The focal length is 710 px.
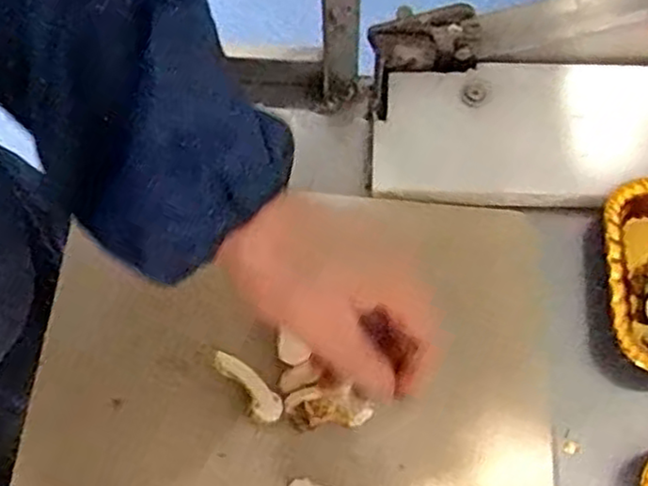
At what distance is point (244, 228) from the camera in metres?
0.30

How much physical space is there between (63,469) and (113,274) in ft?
0.35

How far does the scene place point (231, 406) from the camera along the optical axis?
1.284 feet

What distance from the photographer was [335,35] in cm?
46.0

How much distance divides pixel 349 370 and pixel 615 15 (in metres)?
0.29

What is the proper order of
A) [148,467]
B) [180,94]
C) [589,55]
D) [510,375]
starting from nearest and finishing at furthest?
[180,94] < [148,467] < [510,375] < [589,55]

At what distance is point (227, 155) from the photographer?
28.5 centimetres

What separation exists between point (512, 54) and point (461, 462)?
0.27 m

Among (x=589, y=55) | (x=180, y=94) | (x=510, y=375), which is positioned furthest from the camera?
(x=589, y=55)

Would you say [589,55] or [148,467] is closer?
[148,467]

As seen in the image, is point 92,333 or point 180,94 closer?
point 180,94

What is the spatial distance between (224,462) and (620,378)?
0.25 metres

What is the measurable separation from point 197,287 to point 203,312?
15mm

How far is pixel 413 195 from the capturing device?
459mm

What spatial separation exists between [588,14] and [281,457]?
0.33 m

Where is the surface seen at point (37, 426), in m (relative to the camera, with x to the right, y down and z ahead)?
(-0.152, 0.097, 0.374)

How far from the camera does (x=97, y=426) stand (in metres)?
0.38

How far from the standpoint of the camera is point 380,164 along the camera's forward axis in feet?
1.56

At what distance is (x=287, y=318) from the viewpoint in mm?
315

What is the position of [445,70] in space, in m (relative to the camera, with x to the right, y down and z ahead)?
(0.083, -0.118, 0.496)

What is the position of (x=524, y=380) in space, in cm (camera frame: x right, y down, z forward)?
(11.9, 8.1, 42.0)

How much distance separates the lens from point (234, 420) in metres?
0.39

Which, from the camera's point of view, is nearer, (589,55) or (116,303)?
(116,303)
